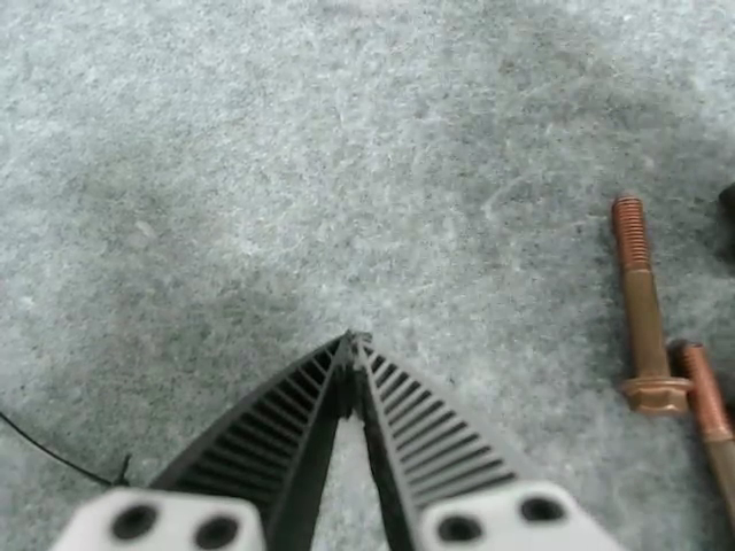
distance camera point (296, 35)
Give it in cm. 22.6 cm
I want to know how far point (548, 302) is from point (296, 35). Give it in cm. 15.5 cm
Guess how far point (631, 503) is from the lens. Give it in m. 0.153 m
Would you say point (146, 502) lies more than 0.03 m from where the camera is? yes
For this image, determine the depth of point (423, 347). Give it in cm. 17.4 cm
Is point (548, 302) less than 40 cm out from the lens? yes
